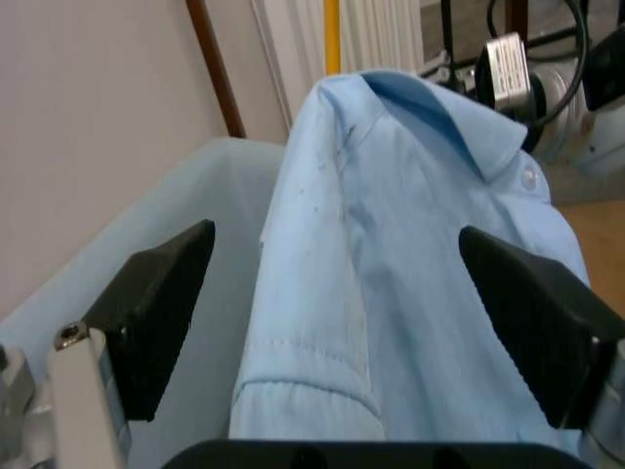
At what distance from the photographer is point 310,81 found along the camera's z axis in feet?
3.86

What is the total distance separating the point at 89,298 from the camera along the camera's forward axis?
0.50m

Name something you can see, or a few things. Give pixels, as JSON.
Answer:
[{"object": "shirt", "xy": [391, 265]}]

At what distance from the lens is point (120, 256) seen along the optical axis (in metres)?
0.55

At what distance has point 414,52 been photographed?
103.7 cm

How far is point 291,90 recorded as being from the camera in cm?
120.0
